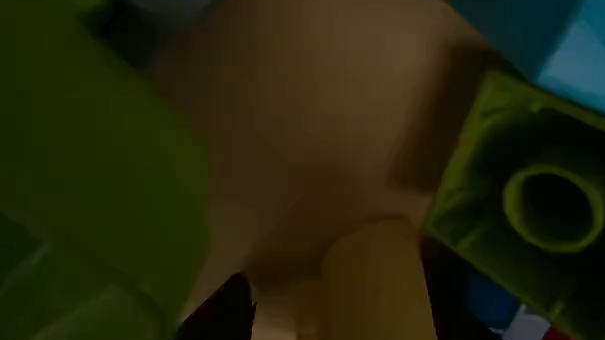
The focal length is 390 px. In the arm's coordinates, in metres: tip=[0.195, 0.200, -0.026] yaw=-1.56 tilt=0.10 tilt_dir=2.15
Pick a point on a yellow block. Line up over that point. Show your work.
Yellow block: pixel (379, 307)
Going straight down, the gripper lands at: (330, 291)
Gap right in the picture ≈ 0.010 m
Gap up in the picture ≈ 0.020 m, after correcting for the viewing angle (in raw pixels, the point is below the landing spot)
Picture right, in the arm's axes = (cos(yaw), sin(yaw)) = (cos(-1.56), sin(-1.56)) = (0.011, -1.000)
Picture up, in the arm's axes = (-sin(yaw), cos(yaw)) = (1.000, 0.011)
Move = gap right * picture right + gap up * picture up = 0.010 * (0.011, -1.000) + 0.020 * (1.000, 0.011) = (0.020, -0.010) m
Target = tip + move = (0.195, 0.200) + (0.020, -0.010) = (0.215, 0.190) m
Distance to move = sqrt(0.020^2 + (-0.010)^2) = 0.022 m
Lined up before moving (within 0.02 m)? 0.022 >= 0.02, so no
